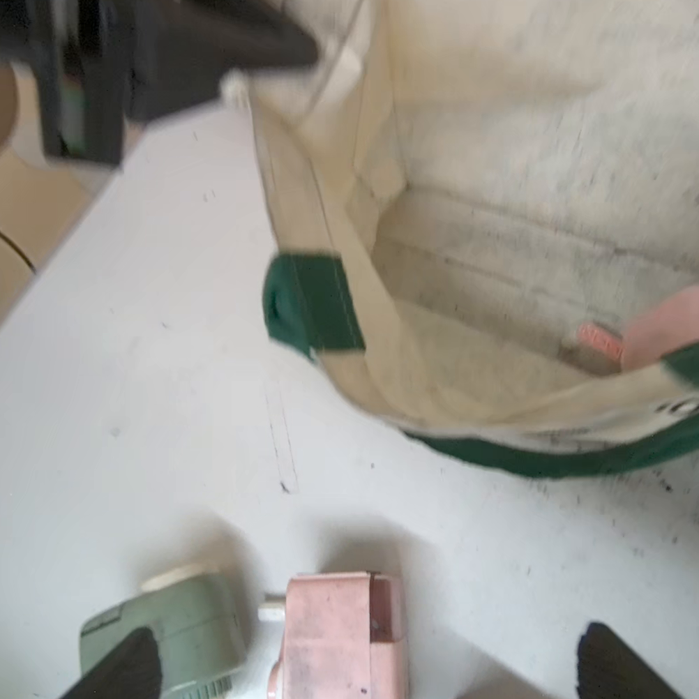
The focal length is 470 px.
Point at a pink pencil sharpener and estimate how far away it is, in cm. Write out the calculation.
Position in the image: (340, 672)
Edge pixels: (275, 664), (405, 657)
Size in the image = √((405 - 275)² + (664 - 657)²) = 130 px
Real size ≈ 7.1 cm
Distance = focal length · real size / size in the image = 470 · 7.1 / 130 = 25.7 cm
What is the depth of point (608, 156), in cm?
30.9
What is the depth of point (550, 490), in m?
0.314
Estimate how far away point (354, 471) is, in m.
0.343
